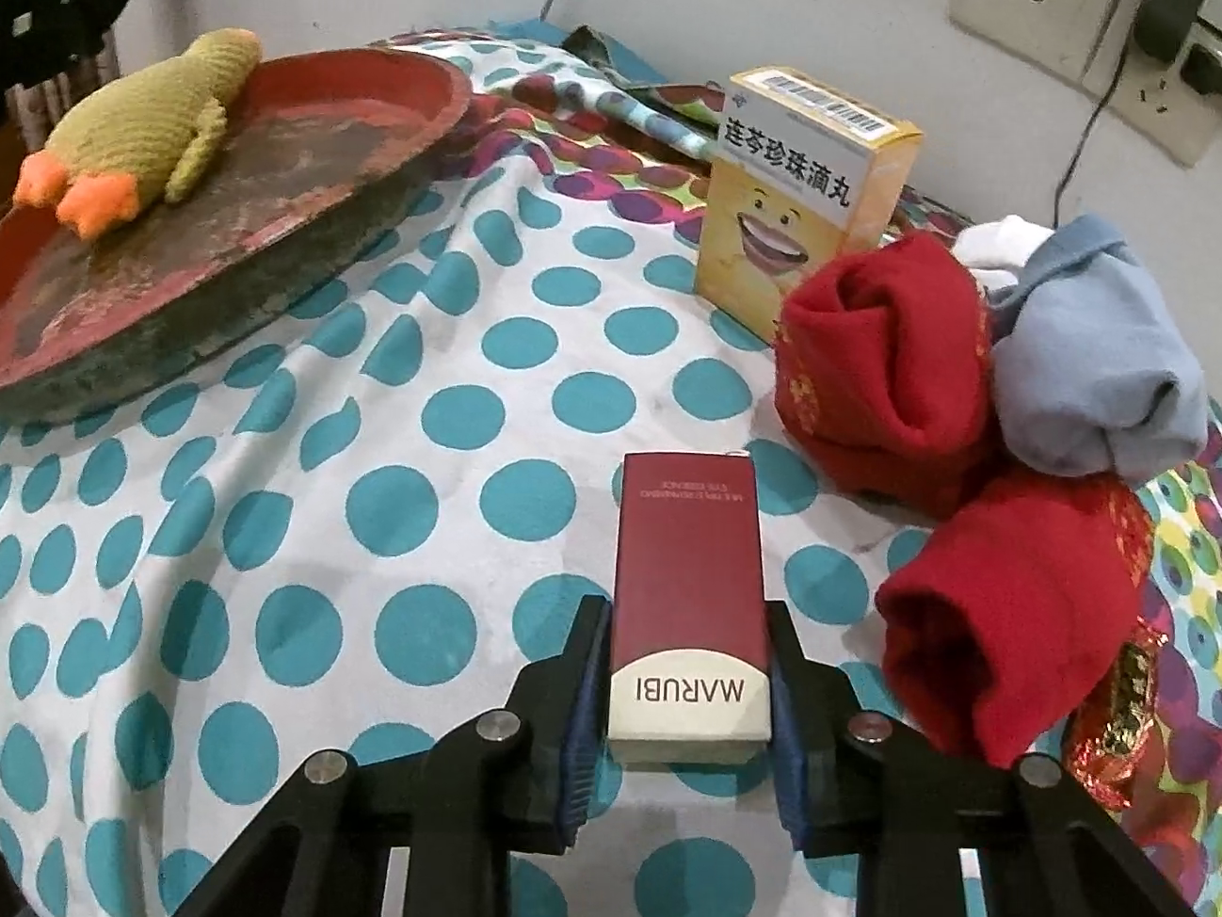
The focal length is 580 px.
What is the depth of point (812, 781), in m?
0.070
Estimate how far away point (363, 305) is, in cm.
16.6
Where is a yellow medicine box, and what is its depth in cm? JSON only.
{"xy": [804, 199], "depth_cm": 15.0}
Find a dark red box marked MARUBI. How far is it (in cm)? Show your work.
Pixel: (691, 566)
Edge pixels: (613, 608), (765, 608)
Span in the image = 765 - 613 = 152 px
True span ≈ 2.8 cm
Depth = focal length * true span / span in the image = 580 * 2.8 / 152 = 10.7 cm
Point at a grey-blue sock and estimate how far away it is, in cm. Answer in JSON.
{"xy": [1091, 368], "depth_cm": 10.8}
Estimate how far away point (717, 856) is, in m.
0.104
